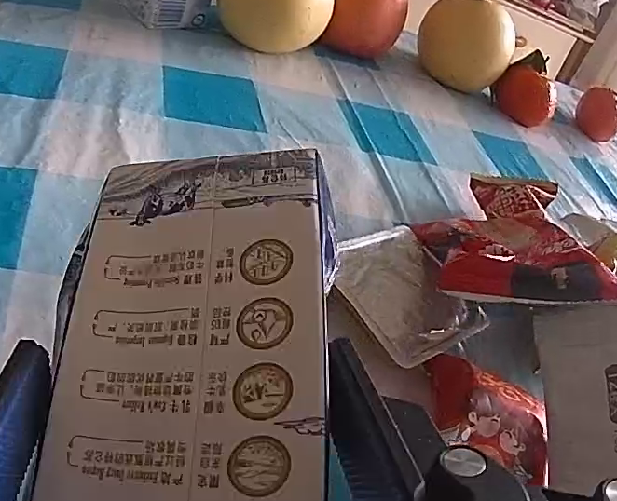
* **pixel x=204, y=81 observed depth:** 12 inches
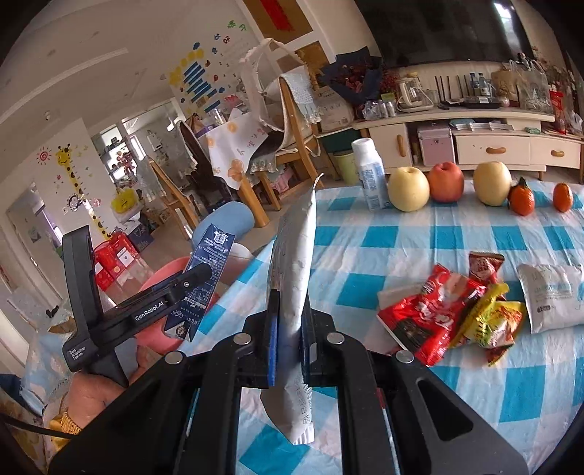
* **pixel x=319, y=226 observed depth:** 17 inches
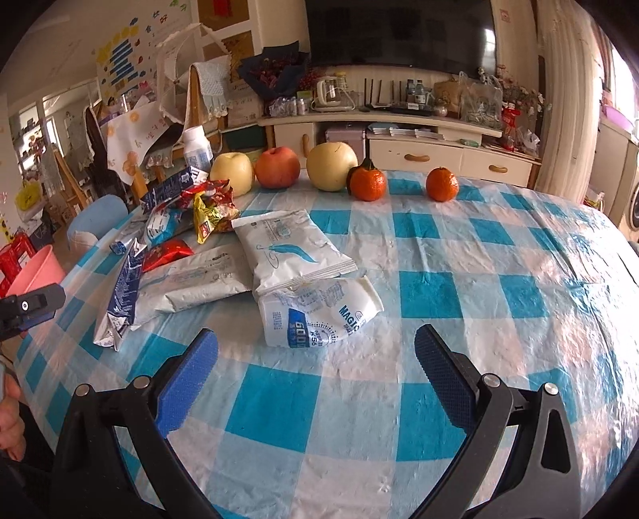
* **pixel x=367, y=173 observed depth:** 13 inches
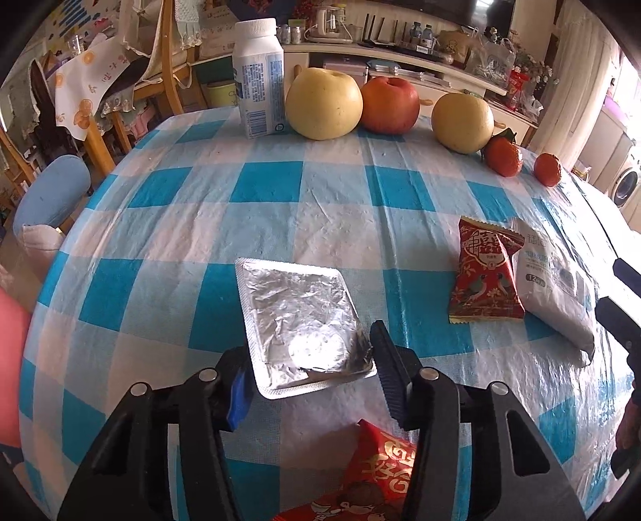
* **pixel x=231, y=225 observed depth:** 7 inches
